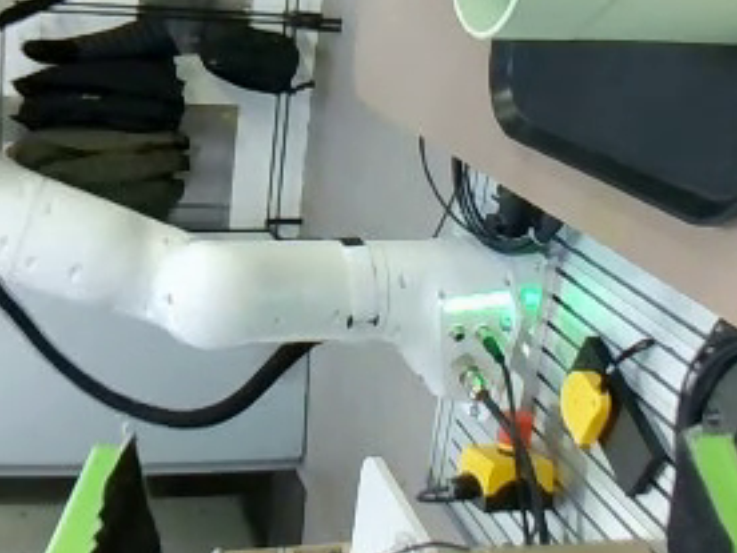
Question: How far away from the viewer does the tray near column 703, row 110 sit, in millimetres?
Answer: 529 millimetres from the camera.

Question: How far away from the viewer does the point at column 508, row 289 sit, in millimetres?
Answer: 1012 millimetres from the camera.

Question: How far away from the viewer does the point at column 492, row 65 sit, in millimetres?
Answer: 763 millimetres from the camera.

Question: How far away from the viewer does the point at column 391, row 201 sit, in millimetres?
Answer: 3530 millimetres from the camera.

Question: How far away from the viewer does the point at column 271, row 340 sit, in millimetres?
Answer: 994 millimetres from the camera.

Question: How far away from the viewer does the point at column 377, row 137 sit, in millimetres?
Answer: 3648 millimetres from the camera.

